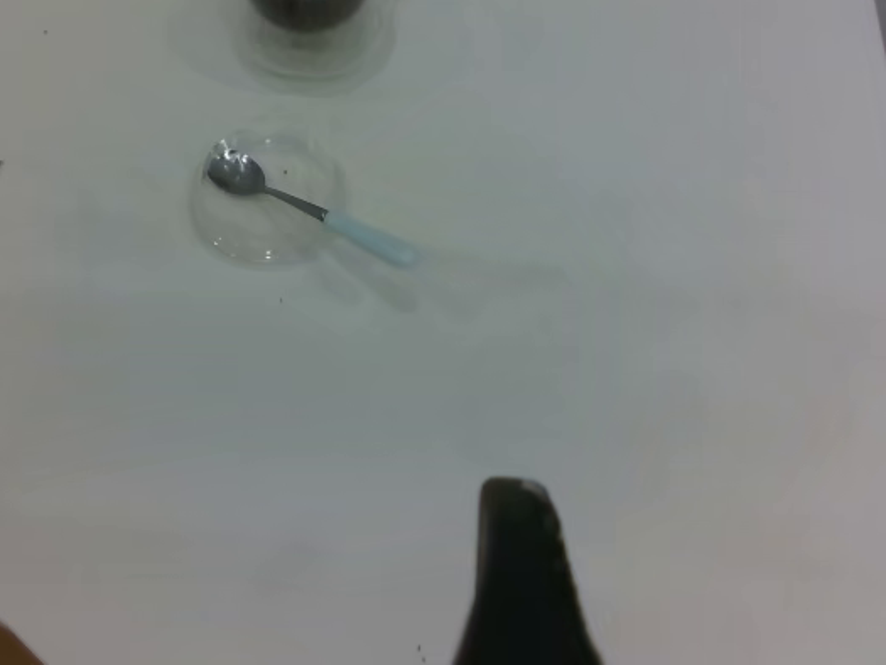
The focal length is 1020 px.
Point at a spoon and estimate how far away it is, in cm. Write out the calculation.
Pixel: (235, 171)
Edge pixels: (210, 160), (415, 263)
Apparent span = √((415 − 210)² + (263 − 160)²) = 229 px
True span ≈ 13.0 cm
Distance = focal length × true span ÷ apparent span = 1020 × 13.0 ÷ 229 = 57.9 cm
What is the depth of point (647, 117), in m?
0.60
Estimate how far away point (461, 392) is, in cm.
50.6
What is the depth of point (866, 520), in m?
0.47
